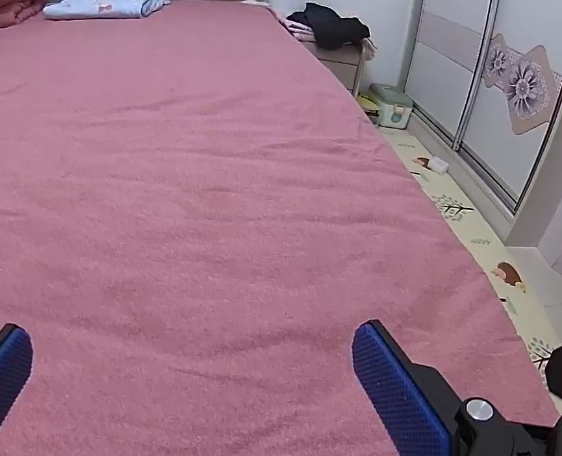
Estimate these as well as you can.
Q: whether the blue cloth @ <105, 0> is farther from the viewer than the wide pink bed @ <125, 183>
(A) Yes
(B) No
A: (A) Yes
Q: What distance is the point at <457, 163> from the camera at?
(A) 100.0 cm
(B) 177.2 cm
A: (B) 177.2 cm
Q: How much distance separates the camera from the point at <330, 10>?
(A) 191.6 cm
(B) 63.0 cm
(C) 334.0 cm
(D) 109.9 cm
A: (A) 191.6 cm
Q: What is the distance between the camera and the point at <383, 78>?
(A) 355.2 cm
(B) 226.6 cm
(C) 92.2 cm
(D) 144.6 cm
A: (B) 226.6 cm
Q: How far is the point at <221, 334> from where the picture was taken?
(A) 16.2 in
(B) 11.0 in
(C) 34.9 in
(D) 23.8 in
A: (B) 11.0 in
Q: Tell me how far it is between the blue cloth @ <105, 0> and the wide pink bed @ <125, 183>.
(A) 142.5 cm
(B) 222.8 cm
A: (A) 142.5 cm
